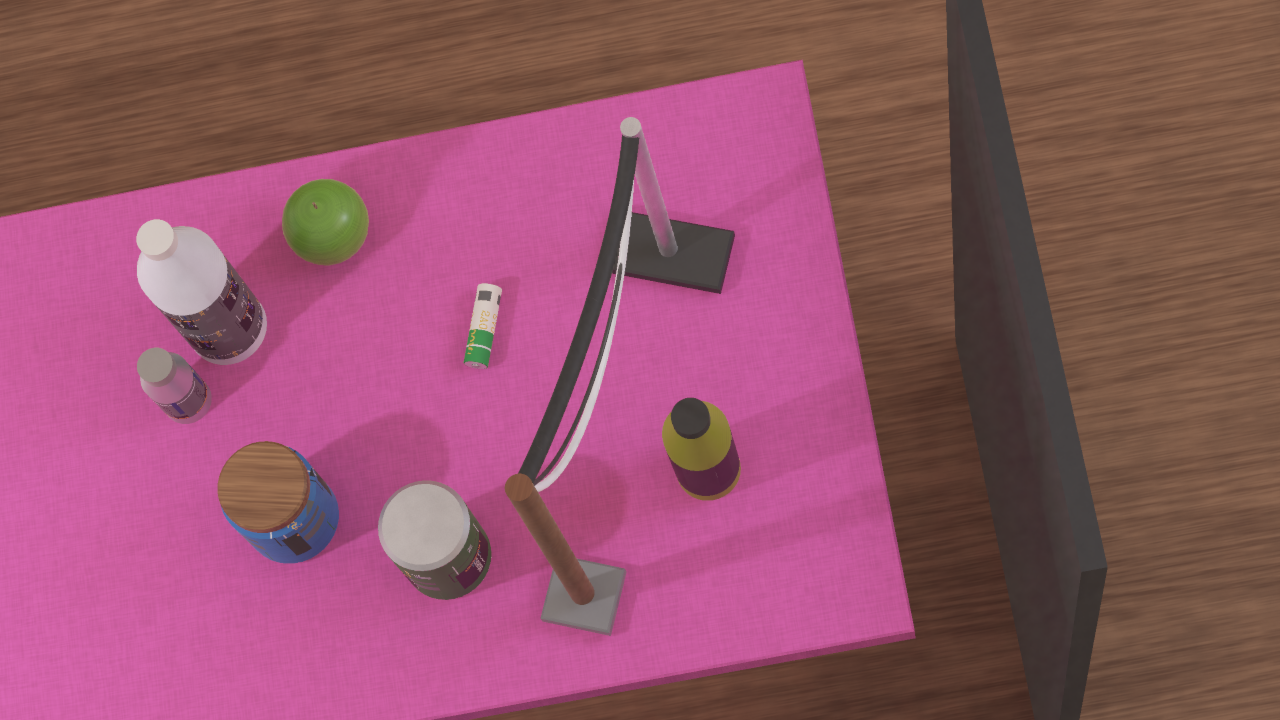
the bottle at (199, 292)–the can at (434, 540) distance (feet) = 0.9
depth reading for the bottle at (199, 292) (feet) = 7.2
Distance (the jar at (277, 502), the surface at (441, 533)) (feet) = 0.4
